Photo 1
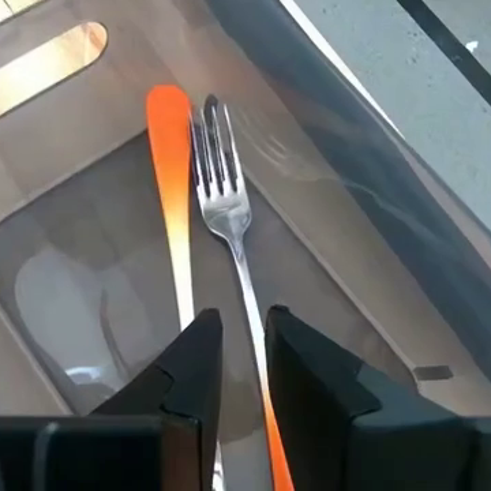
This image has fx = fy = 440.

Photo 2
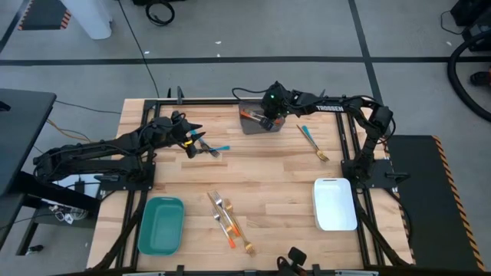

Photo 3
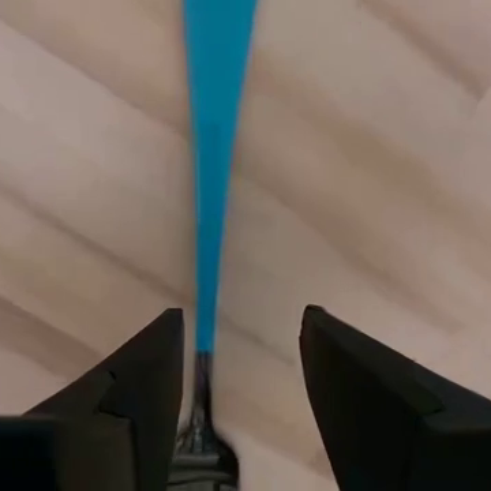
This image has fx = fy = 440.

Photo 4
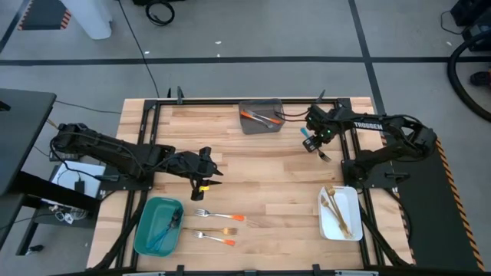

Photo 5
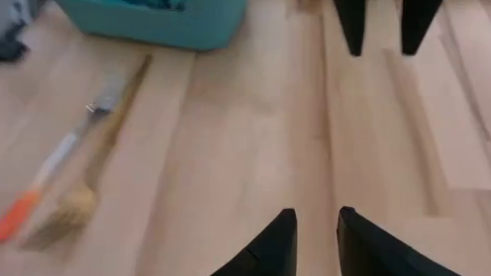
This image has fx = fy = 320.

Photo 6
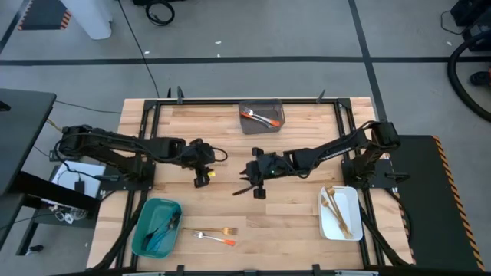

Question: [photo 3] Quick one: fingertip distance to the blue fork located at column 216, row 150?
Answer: approx 0.045 m

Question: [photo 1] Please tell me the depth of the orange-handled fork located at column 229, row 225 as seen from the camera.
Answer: I'd say 0.191 m.

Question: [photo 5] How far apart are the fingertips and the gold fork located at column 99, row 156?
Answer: Distance is 0.231 m.

